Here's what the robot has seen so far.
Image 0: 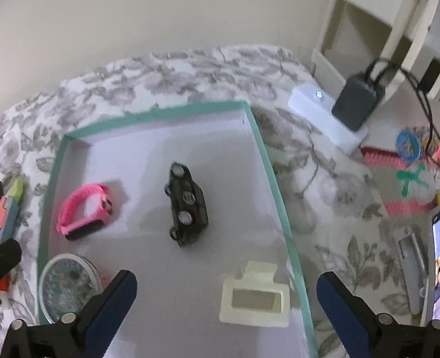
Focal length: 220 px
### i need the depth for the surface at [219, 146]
About 24.0 cm from the camera.

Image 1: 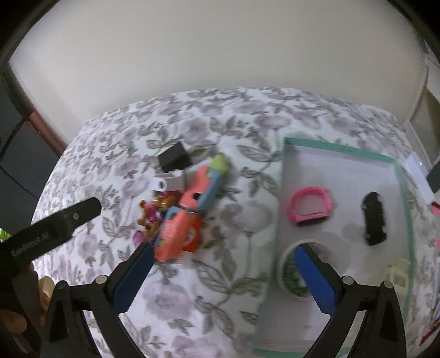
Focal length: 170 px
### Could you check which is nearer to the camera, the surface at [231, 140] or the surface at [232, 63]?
The surface at [231, 140] is in front.

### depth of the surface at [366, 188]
The camera is 19.9 cm from the surface at [366, 188].

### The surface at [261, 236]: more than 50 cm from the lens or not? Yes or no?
no

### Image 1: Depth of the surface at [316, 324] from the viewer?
About 13.5 cm from the camera.

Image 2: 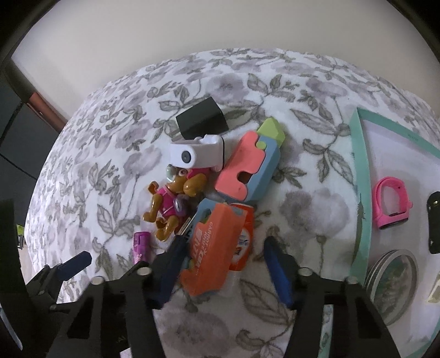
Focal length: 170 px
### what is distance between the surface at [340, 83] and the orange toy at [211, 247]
It comes to 31.0 cm.

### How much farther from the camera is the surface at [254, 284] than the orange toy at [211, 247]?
The gap is 2.2 cm.

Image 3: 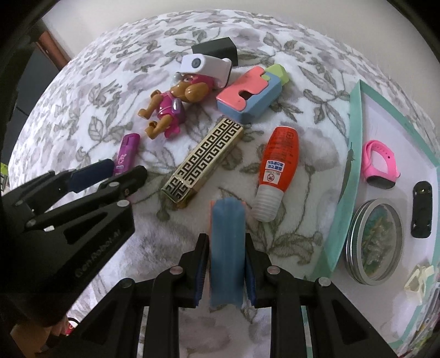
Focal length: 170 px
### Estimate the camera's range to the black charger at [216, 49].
14.2 cm.

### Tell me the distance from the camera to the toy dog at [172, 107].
About 12.8 cm.

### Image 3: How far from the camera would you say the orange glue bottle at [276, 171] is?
The camera is 11.5 cm from the orange glue bottle at [276, 171].

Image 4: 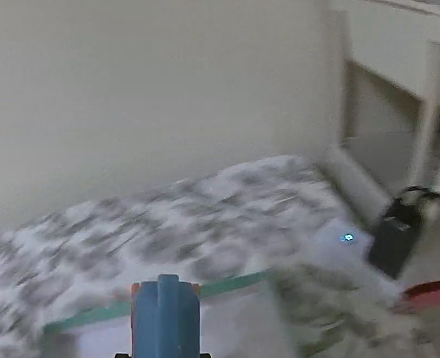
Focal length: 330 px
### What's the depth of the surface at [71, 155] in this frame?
About 46.2 cm from the camera.

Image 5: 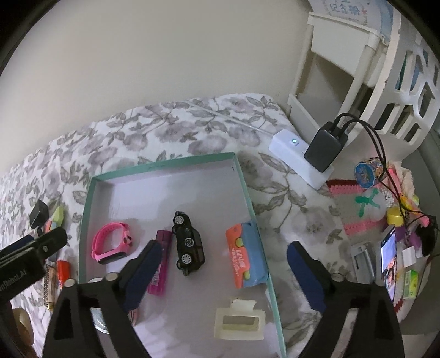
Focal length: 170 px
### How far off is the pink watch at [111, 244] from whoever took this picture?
19.0 cm from the camera.

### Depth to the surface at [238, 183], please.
24.3 cm, roughly.

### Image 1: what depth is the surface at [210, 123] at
32.6 cm or so.

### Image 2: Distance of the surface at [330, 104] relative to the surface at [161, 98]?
27.4 cm or so.

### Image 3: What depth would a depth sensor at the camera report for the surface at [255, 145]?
Somewhere near 14.1 cm.

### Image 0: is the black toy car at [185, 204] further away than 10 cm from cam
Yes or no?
yes

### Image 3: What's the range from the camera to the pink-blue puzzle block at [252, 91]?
Roughly 13.3 cm.

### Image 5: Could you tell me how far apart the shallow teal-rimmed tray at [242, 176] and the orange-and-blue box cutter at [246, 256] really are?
About 10.1 cm.

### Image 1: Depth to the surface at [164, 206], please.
Maybe 22.8 cm.

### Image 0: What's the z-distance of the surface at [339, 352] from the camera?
Estimated at 12.9 cm.

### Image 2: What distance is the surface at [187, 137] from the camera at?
Somewhere near 17.9 cm.

